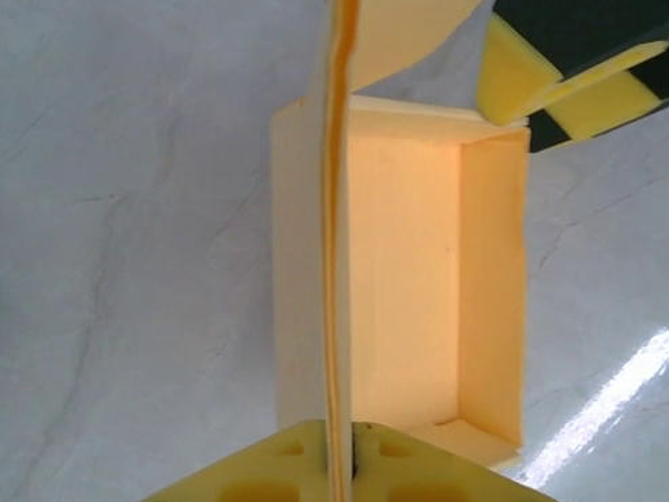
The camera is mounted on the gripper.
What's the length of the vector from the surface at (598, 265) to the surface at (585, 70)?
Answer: 16.5 cm
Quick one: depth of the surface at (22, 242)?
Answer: 31.0 cm
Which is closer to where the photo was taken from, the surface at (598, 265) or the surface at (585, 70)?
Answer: the surface at (585, 70)
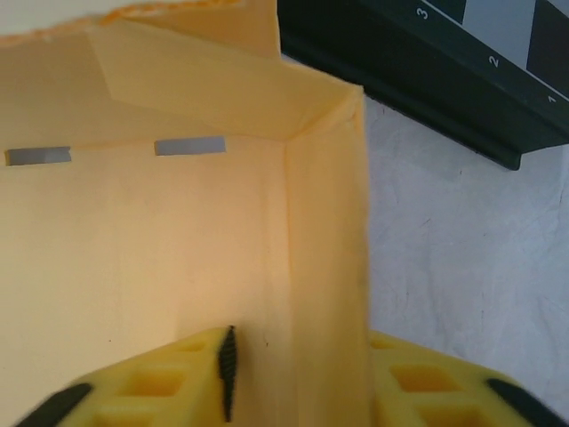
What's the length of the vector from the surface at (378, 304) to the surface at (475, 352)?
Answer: 7.1 cm
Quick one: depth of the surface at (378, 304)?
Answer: 16.1 cm
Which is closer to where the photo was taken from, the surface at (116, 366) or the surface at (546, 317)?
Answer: the surface at (116, 366)
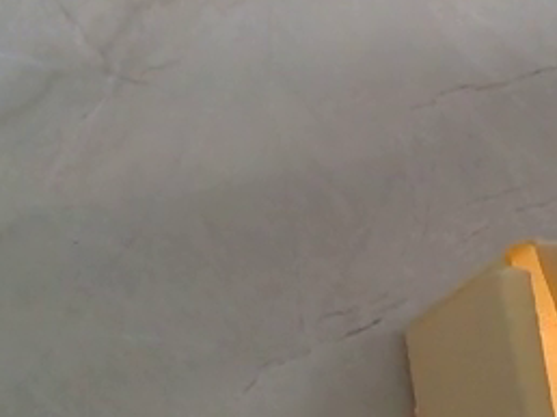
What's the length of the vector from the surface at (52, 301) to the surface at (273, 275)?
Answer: 4.1 cm
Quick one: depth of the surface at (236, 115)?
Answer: 17.7 cm
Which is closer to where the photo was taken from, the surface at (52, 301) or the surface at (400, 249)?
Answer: the surface at (52, 301)
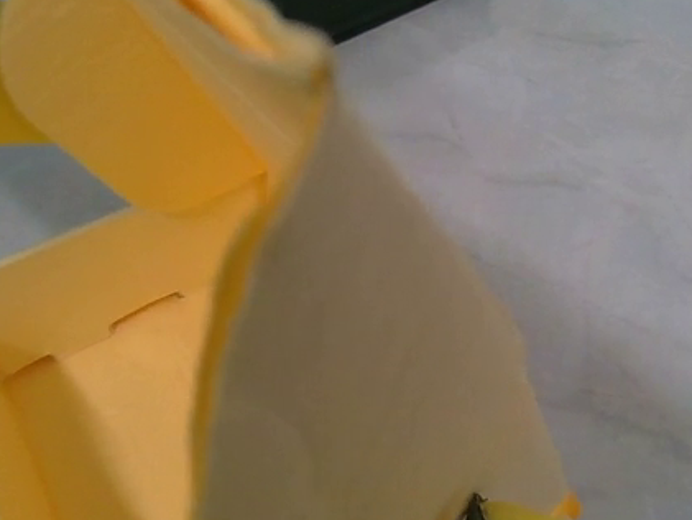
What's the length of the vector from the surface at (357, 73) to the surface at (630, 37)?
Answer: 16.2 cm
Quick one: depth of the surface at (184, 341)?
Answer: 22.2 cm
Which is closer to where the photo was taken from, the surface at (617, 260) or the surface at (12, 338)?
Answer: the surface at (12, 338)
